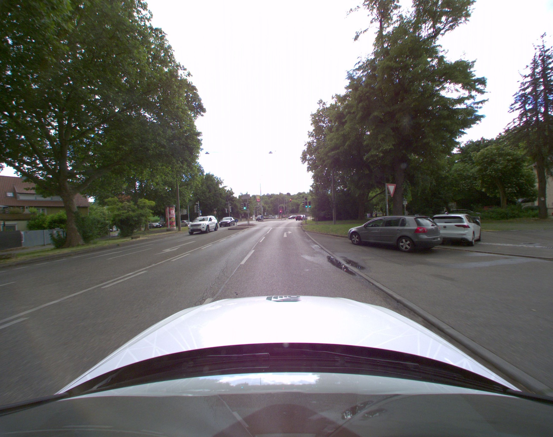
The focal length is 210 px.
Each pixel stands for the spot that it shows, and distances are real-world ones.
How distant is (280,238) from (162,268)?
8.57m

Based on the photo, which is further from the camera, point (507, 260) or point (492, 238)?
point (492, 238)

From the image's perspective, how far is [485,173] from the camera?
23091 millimetres

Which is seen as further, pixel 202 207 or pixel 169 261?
pixel 202 207

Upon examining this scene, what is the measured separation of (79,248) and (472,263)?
64.5 ft

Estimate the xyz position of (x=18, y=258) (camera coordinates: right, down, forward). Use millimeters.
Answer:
(-12938, 2004, 10209)

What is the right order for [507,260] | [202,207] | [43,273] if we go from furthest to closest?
[202,207]
[43,273]
[507,260]

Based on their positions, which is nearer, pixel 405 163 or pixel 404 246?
pixel 404 246

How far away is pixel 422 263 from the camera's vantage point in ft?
20.8

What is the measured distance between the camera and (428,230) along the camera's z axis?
7.93m

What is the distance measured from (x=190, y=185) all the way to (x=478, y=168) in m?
43.2

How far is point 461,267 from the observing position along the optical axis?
226 inches

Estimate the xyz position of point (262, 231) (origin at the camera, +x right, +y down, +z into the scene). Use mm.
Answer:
(-1824, 1405, 21002)

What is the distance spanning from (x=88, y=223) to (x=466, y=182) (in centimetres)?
3705

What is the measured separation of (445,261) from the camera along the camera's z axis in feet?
21.2

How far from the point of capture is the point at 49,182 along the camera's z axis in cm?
1881

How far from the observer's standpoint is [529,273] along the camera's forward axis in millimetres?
4959

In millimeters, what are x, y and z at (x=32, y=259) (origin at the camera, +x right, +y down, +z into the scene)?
(-11853, 1980, 9901)

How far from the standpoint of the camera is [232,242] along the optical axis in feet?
41.8

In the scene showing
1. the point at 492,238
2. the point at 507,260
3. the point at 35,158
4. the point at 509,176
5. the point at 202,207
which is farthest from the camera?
the point at 202,207

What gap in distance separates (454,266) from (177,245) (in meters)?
12.7

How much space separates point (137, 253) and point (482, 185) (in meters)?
35.5

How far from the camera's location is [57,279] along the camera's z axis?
18.6 ft
